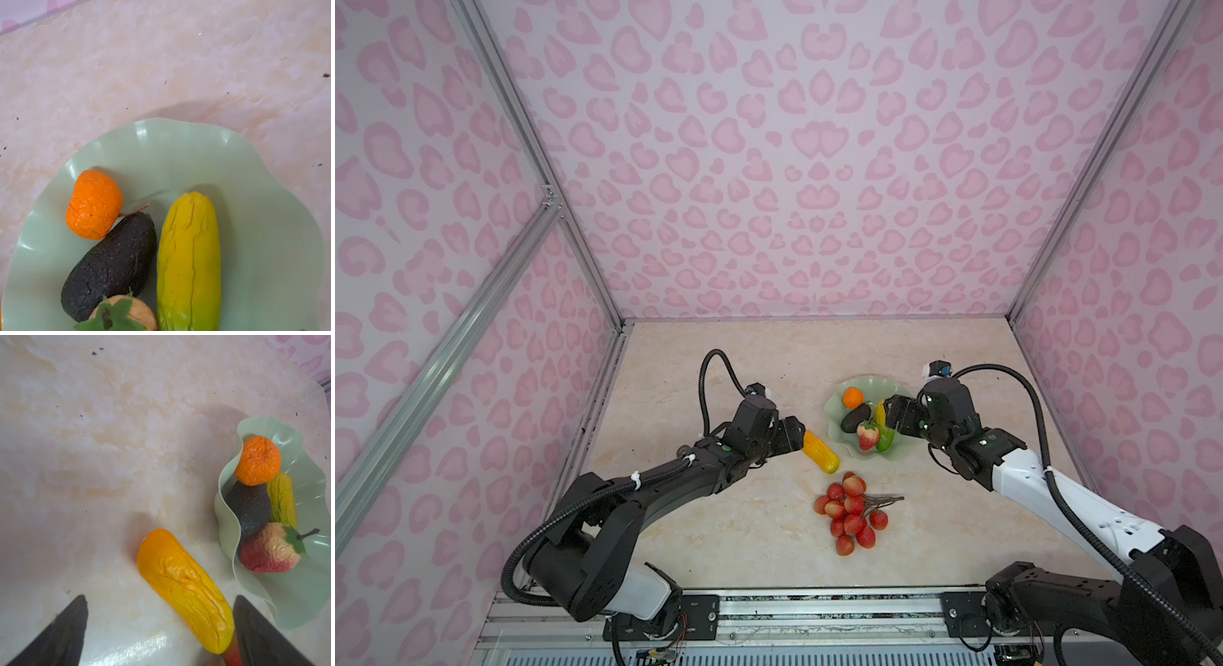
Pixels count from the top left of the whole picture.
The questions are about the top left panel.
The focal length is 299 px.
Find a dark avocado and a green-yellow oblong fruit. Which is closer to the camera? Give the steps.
Dark avocado: at (111, 266), depth ~ 21.9 cm
Green-yellow oblong fruit: at (188, 286), depth ~ 19.6 cm
Depths: 19.6 < 21.9
Closer: green-yellow oblong fruit
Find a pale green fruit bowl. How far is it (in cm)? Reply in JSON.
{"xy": [264, 236], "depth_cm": 20.4}
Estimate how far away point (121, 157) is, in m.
0.246
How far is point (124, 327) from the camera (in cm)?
18.3
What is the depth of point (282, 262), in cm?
18.9
